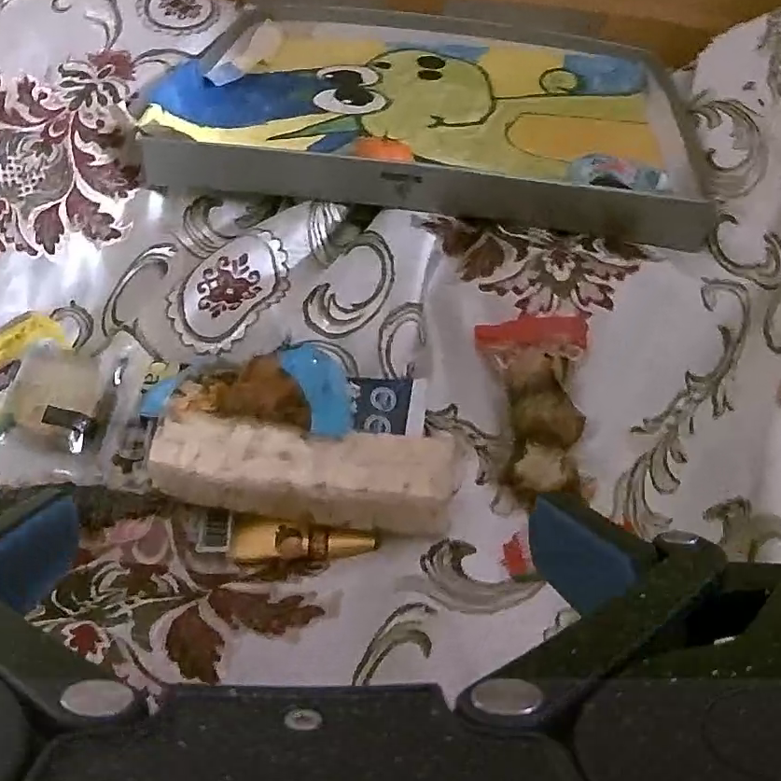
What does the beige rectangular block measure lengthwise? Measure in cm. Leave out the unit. 13
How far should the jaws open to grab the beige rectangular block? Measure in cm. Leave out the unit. 4
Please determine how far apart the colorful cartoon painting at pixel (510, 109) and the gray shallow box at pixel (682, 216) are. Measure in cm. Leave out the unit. 19
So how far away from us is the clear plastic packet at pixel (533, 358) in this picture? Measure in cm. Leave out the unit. 33
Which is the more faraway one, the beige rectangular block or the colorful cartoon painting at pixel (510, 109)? colorful cartoon painting
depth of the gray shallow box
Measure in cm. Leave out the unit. 35
